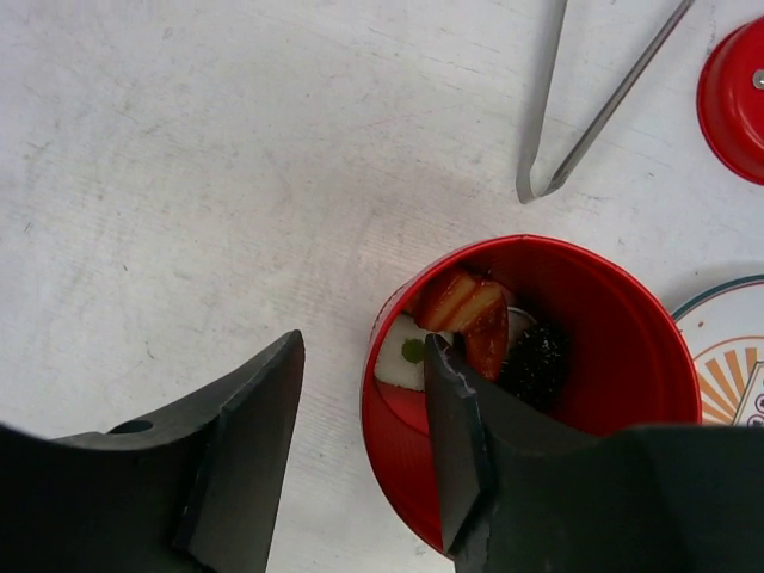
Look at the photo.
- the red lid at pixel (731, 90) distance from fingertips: 28.8 cm
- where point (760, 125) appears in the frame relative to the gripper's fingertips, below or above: above
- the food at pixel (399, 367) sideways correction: right by 1.6 cm
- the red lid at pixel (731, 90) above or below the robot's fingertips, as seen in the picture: above
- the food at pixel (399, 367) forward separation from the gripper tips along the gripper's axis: 5.5 cm
